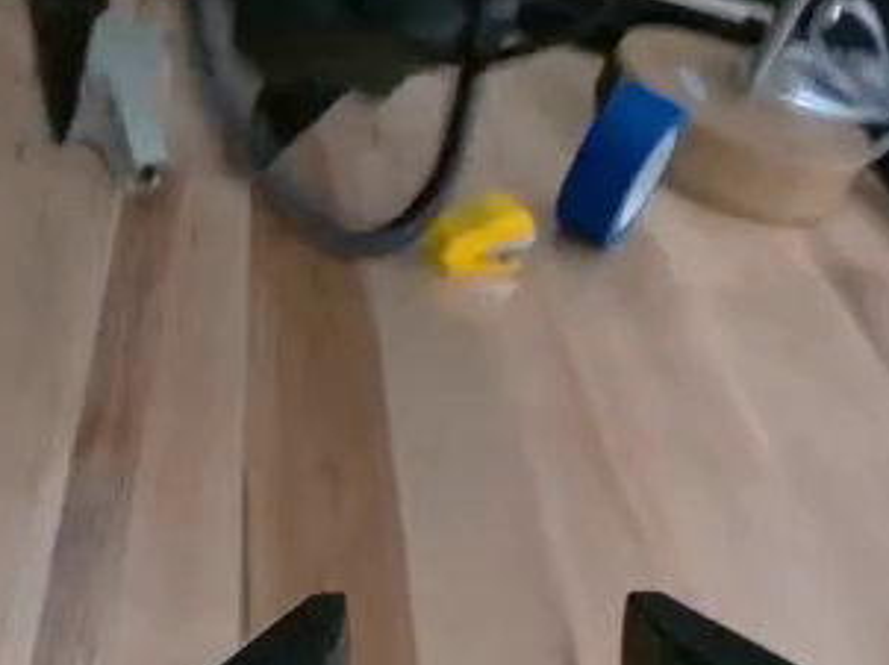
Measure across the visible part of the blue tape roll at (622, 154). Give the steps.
Actual size: about 6.1 cm
Edge pixels: (580, 240), (654, 93)
Size in pixels = sqrt((654 - 580)^2 + (240 - 93)^2) = 165 px
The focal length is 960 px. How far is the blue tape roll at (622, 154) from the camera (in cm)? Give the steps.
Depth = focal length * actual size / size in pixels = 960 * 6.1 / 165 = 35.5 cm
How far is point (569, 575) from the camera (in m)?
0.267
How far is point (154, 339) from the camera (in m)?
0.286
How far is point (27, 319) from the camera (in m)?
0.277
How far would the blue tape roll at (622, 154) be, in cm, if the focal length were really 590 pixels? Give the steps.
Depth = focal length * actual size / size in pixels = 590 * 6.1 / 165 = 21.8 cm
